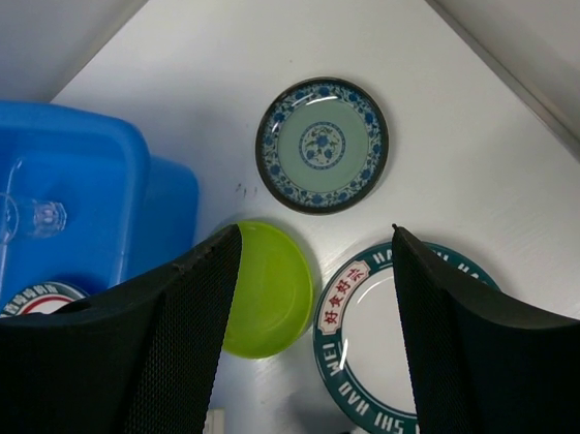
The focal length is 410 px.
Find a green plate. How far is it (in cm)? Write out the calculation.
Location: (265, 290)
Opposite edges: (264, 356), (279, 230)
Size in the image = √((279 − 264)² + (356 − 230)²) = 127 px
Actual size ≈ 13.9 cm
Depth = focal length × actual size / size in the image = 410 × 13.9 / 127 = 44.9 cm
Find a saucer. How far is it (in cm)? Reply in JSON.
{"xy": [322, 145], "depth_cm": 45.1}
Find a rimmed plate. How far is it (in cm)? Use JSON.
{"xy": [378, 335], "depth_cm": 41.9}
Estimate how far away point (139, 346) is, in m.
0.072
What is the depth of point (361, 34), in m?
0.452
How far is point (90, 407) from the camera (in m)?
0.062
